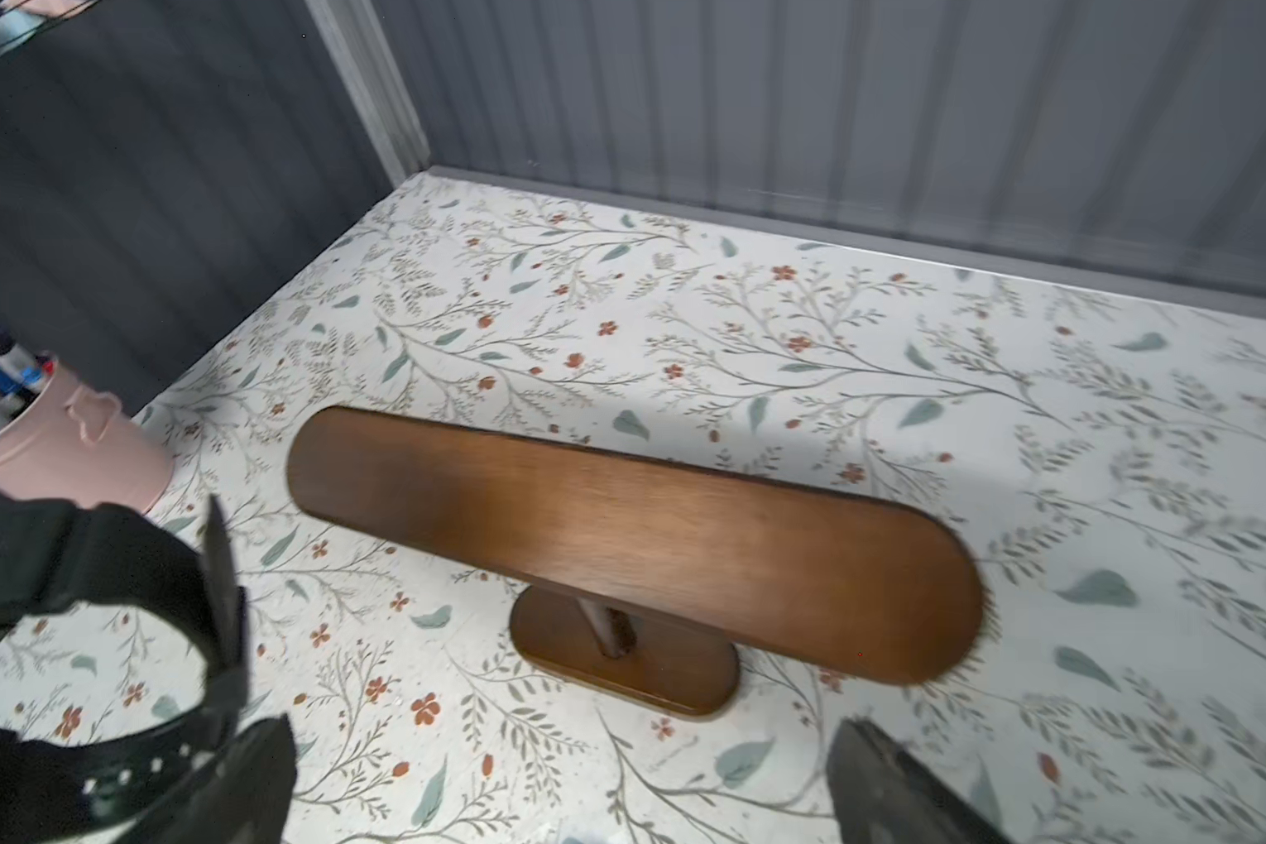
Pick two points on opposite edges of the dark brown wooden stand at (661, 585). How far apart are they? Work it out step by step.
Actual size: about 19.9 cm
Edges: (357, 530), (971, 642)
Apparent size = sqrt((971 - 357)^2 + (642 - 530)^2) = 624 px
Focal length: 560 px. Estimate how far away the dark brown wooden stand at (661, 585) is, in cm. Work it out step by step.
Distance = focal length * actual size / apparent size = 560 * 19.9 / 624 = 17.9 cm
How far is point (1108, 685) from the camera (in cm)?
24.9
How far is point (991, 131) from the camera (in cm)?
38.3
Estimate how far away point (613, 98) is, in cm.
53.1
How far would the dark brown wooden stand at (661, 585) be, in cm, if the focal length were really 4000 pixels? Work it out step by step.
Distance = focal length * actual size / apparent size = 4000 * 19.9 / 624 = 127.6 cm
